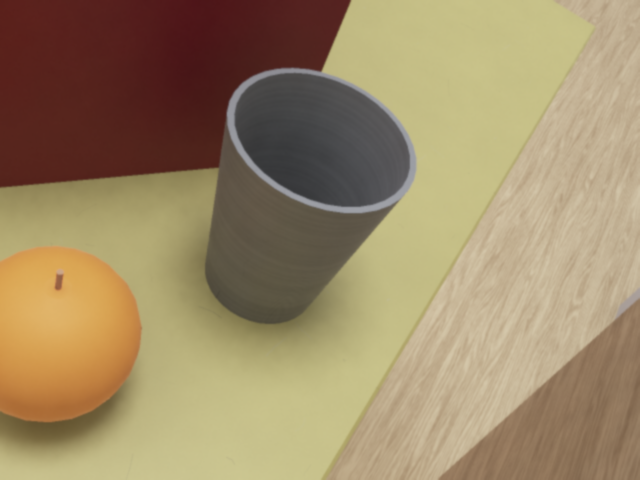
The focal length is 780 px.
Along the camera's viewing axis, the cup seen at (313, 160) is 38.6cm out.
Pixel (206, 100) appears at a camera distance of 39.6cm.
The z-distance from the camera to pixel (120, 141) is 39.5cm.
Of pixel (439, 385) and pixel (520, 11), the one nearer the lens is pixel (520, 11).
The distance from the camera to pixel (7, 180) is 38.5cm.
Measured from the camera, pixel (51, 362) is 28.0cm away.
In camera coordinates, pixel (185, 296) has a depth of 38.3cm.
